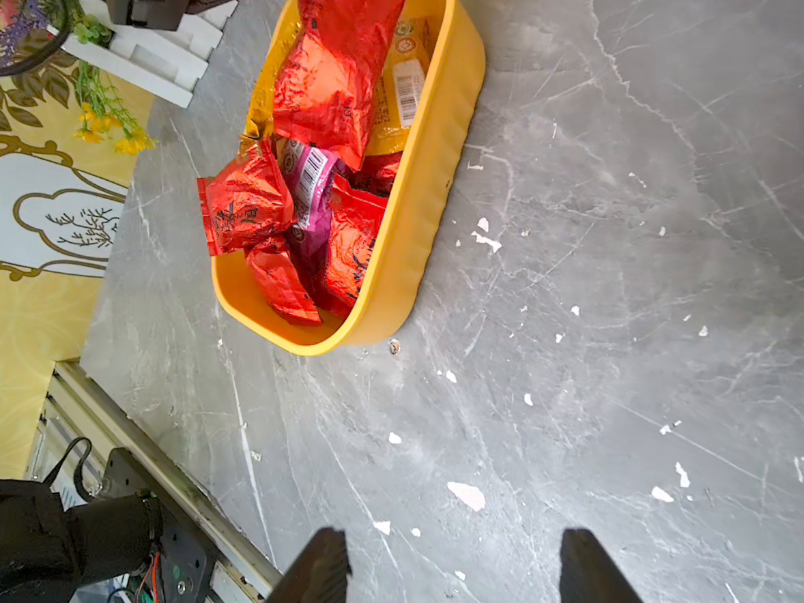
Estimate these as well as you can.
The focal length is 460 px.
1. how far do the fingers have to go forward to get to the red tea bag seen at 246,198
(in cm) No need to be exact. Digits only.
23
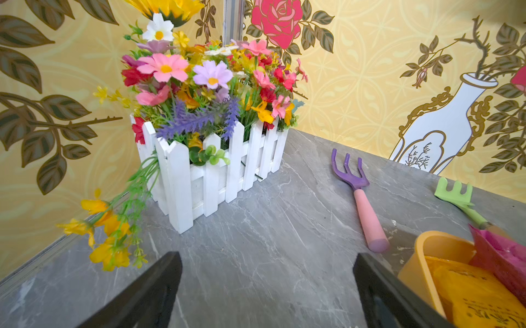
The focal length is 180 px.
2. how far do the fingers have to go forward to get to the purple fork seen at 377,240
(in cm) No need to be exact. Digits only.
11
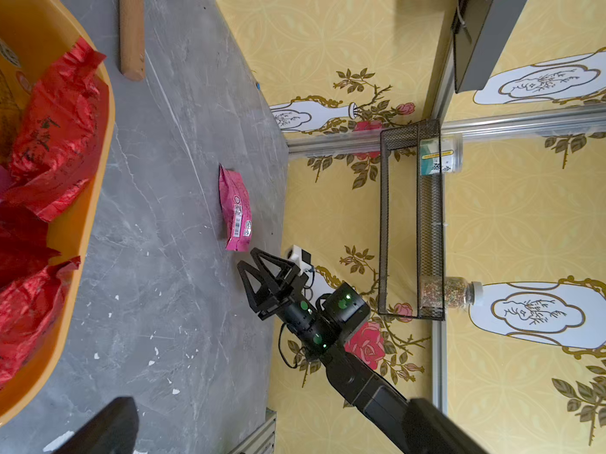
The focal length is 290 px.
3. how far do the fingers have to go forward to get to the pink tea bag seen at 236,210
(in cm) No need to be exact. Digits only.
39
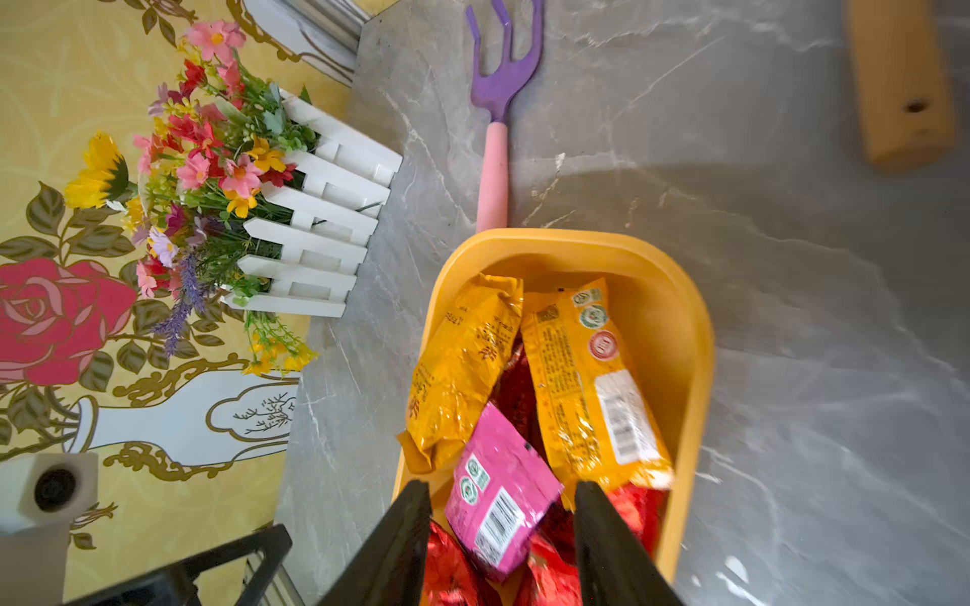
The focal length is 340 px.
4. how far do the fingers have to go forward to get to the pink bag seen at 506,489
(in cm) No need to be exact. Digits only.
5
